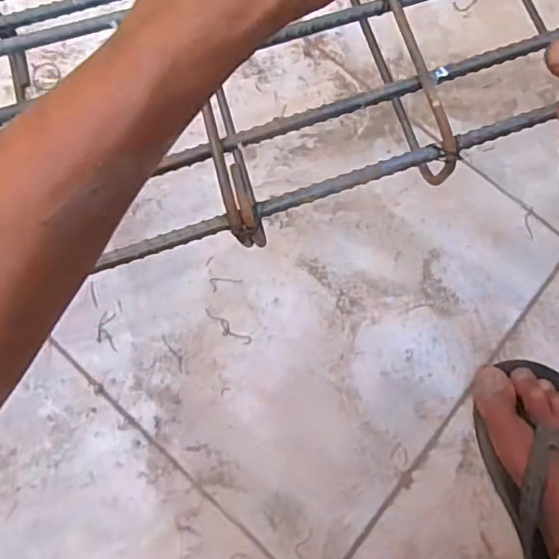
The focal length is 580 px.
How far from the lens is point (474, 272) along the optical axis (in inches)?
22.52

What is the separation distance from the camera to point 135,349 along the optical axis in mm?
579

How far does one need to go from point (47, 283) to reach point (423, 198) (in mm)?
438

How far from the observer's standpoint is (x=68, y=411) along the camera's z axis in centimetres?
57.4

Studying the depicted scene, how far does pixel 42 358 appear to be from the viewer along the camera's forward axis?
0.58 metres

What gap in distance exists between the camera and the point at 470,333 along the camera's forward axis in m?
0.56

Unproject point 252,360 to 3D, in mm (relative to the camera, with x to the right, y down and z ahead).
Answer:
(-24, 72, 571)

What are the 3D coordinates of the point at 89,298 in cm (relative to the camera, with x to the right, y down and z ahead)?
(-18.3, 1.3, 58.4)

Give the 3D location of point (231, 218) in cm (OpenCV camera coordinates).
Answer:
(-3.1, -4.3, 38.3)

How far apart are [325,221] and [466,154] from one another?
16.6 cm

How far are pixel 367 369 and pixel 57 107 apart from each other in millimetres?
423

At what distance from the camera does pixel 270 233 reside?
1.912ft

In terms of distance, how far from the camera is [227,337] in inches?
22.65

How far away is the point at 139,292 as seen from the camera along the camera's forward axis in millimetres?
583

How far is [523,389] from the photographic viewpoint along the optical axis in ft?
1.73

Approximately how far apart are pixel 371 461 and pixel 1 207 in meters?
0.44

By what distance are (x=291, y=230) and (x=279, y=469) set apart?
0.715 feet

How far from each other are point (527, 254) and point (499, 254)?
0.03m

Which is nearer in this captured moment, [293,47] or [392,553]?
[392,553]
